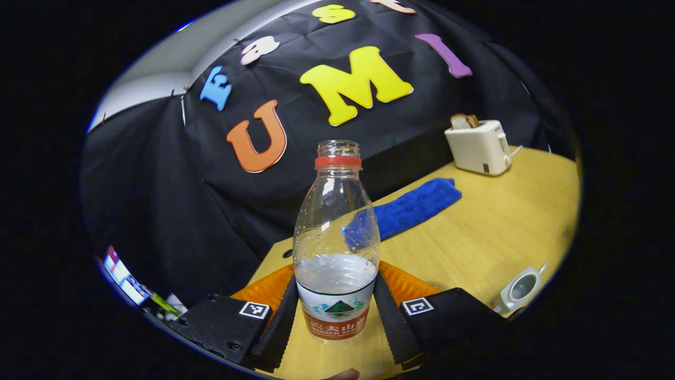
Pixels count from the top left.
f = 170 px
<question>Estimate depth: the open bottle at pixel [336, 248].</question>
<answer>9.0 centimetres.</answer>
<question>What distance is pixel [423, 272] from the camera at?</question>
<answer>23.7 centimetres.</answer>
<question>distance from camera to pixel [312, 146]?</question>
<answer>57.4 centimetres.</answer>
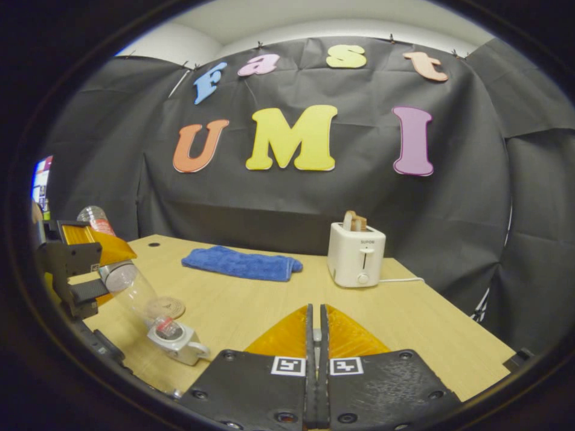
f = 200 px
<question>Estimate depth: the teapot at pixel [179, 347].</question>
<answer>15.4 centimetres.</answer>
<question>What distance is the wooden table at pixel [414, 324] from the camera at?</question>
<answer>26.9 centimetres.</answer>
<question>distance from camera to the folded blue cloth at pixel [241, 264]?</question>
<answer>57.5 centimetres.</answer>
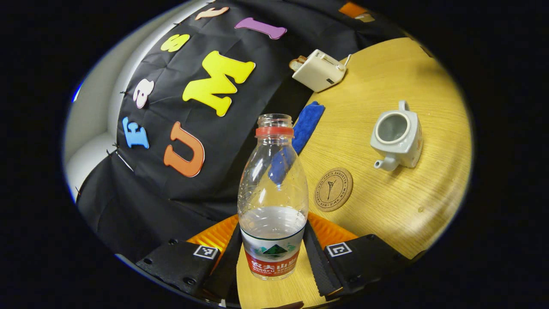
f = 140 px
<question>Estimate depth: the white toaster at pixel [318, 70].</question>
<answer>38.0 centimetres.</answer>
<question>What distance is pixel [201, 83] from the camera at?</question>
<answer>54.0 centimetres.</answer>
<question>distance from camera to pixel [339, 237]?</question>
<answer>7.6 centimetres.</answer>
